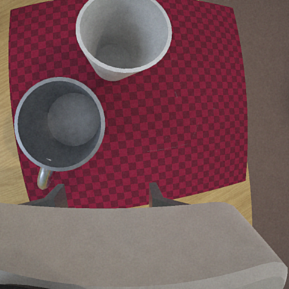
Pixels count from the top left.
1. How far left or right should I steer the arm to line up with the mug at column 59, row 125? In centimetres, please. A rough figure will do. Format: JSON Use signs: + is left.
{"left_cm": 7}
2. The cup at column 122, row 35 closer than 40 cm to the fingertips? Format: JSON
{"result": true}
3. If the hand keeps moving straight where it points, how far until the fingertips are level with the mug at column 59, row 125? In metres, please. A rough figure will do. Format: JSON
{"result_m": 0.10}
